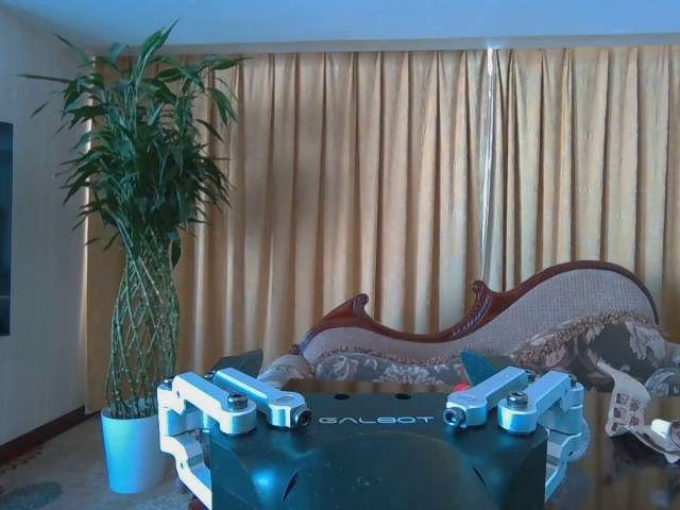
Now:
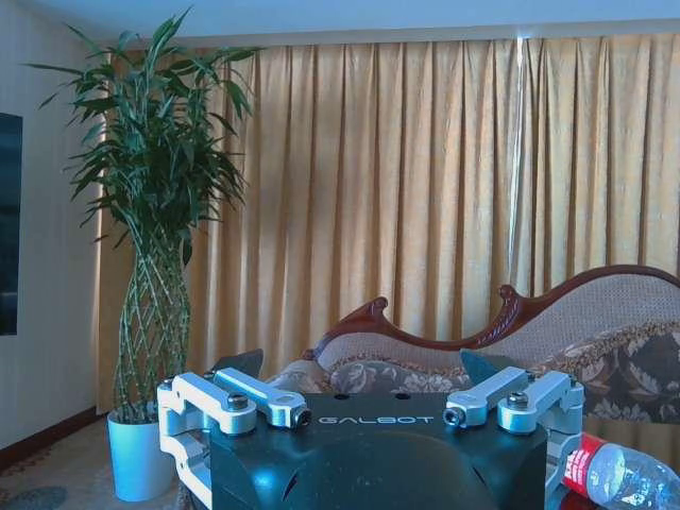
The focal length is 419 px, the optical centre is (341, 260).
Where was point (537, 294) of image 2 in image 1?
[507, 289]
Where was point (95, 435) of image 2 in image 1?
[85, 433]
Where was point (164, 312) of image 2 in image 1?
[154, 312]
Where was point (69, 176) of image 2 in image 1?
[61, 182]
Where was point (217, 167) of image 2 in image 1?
[204, 171]
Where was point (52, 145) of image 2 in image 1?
[39, 149]
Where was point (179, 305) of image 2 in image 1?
[168, 304]
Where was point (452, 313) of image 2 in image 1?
[429, 308]
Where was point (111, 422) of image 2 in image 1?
[104, 418]
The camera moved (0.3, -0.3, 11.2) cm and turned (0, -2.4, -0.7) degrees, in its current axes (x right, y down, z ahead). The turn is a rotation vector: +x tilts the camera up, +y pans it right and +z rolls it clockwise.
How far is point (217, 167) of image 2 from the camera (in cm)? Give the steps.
Same point in image 1: (204, 171)
Lens distortion: small
Without the rotation = (204, 171) rotated by (0, 2.4, 0.7) degrees = (224, 171)
Shift in x = 224 - 217 = 7 px, too small to triangulate
Estimated depth ≈ 189.5 cm
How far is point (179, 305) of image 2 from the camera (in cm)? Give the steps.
Same point in image 1: (168, 304)
Lens distortion: small
Without the rotation = (168, 304) rotated by (0, 2.4, 0.7) degrees = (188, 301)
Shift in x = 188 - 179 = 9 px, too small to triangulate
Estimated depth ≈ 191.3 cm
